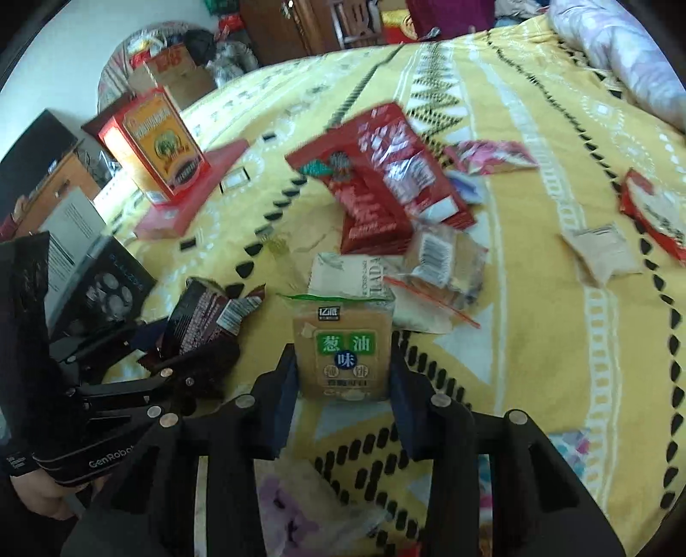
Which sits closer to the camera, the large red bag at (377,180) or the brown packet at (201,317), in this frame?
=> The nearer one is the brown packet.
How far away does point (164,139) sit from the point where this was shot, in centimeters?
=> That's 21 cm.
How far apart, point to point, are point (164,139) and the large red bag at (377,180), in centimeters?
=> approx 25 cm
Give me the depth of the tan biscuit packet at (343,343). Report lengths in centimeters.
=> Somewhere near 10 cm.
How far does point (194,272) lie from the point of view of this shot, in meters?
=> It's roughly 0.19 m from the lens.
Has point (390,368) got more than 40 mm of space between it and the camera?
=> yes
